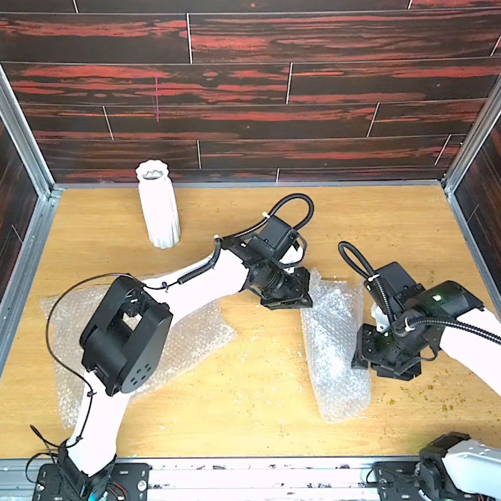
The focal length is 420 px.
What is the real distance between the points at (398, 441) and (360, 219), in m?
0.554
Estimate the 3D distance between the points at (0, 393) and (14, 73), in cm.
70.9
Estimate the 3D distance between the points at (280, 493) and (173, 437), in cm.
21.9
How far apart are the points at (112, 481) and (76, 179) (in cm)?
82.3
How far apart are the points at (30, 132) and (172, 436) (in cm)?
83.0
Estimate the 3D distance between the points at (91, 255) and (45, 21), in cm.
54.1
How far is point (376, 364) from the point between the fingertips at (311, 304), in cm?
21.2
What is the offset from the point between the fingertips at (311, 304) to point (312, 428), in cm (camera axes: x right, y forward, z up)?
-1.1, -6.4, -22.6
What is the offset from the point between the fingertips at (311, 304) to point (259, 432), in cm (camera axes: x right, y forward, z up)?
-11.3, -6.2, -23.5
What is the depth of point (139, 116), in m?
1.057
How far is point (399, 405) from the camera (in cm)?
84.0
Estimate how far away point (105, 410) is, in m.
0.569
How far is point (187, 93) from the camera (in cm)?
100.4
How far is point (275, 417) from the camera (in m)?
0.828
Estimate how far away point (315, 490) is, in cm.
75.3
